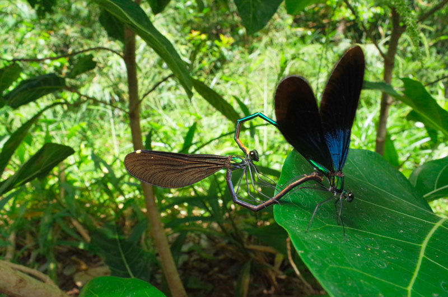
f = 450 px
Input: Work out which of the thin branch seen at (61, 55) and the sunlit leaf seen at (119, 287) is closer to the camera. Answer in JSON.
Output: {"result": "sunlit leaf"}
